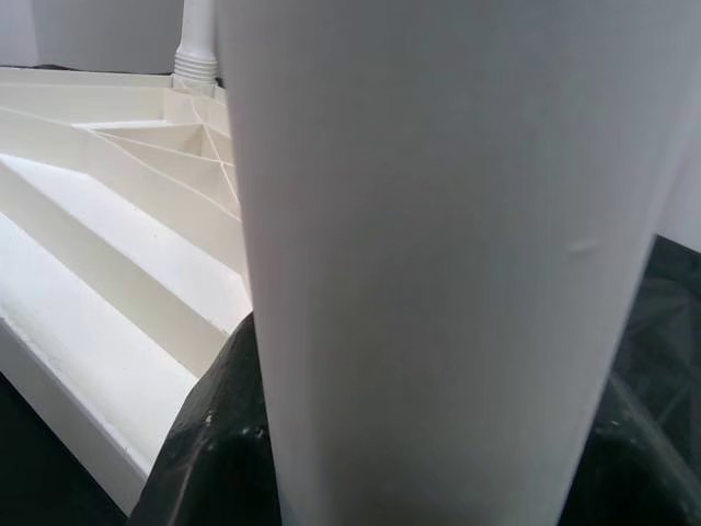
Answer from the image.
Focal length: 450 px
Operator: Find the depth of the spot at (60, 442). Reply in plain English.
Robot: 14.5 cm from the camera.
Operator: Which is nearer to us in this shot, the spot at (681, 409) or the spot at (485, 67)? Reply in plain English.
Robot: The spot at (485, 67) is in front.
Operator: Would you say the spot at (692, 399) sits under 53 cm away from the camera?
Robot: Yes
